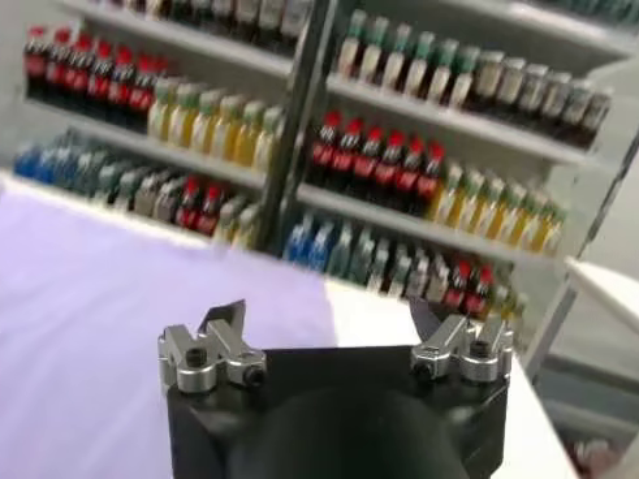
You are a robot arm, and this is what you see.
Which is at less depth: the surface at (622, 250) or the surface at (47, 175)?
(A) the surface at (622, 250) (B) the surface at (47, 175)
B
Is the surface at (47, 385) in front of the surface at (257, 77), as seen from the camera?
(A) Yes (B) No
A
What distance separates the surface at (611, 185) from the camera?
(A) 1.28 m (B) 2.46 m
A
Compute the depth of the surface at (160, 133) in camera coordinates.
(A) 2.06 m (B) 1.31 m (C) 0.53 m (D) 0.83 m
B
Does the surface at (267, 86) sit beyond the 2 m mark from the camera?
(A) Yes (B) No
B
